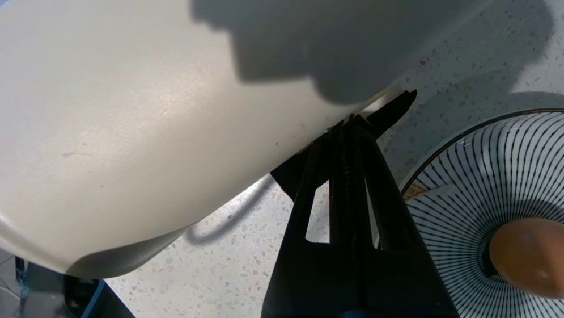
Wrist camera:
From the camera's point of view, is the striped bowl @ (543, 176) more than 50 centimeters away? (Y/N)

N.

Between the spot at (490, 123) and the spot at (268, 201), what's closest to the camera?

the spot at (490, 123)

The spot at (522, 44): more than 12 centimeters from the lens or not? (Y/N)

Y.

